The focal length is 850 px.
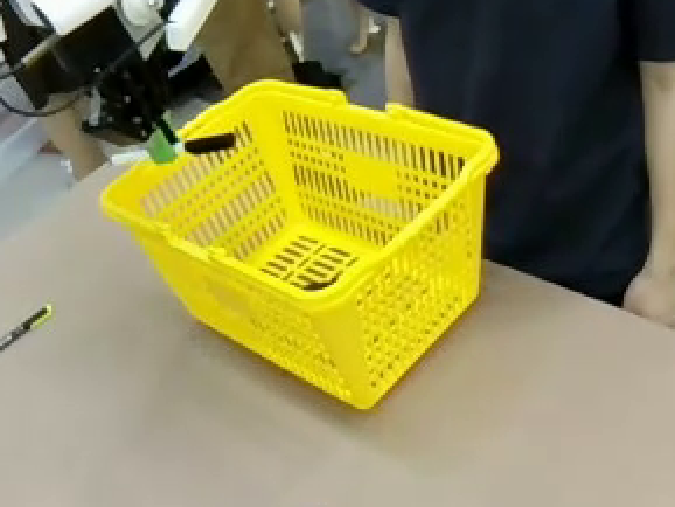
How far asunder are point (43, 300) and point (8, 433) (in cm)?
23.4

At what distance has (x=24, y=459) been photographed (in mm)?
860

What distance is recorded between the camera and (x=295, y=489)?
753 mm

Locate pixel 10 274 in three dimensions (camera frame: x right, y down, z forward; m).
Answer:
(-0.467, 0.028, 1.150)

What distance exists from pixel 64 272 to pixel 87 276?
0.051 metres

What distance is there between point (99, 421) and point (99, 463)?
2.32 inches

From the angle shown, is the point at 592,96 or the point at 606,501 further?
the point at 592,96

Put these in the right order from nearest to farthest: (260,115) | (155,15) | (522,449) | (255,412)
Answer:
(155,15)
(522,449)
(255,412)
(260,115)

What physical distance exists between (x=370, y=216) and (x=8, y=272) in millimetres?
555

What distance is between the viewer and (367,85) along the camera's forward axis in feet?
10.478

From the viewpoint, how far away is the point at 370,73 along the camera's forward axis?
10.667 ft

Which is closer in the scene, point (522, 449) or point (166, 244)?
point (522, 449)

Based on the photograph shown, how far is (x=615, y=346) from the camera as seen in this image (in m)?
0.787

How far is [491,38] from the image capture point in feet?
2.921

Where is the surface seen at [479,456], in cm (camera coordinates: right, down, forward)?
(12.8, 18.0, 73.2)

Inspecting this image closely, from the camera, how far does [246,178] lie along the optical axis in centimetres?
98.6

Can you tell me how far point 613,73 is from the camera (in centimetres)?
87.7

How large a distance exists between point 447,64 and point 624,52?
0.687 ft

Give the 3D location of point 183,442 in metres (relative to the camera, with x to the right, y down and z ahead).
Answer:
(-0.155, 0.191, 0.830)

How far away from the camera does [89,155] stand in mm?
2808

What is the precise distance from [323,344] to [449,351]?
0.165 meters

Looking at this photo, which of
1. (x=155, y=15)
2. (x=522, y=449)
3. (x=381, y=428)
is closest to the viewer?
(x=155, y=15)

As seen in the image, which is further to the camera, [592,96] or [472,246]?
[592,96]
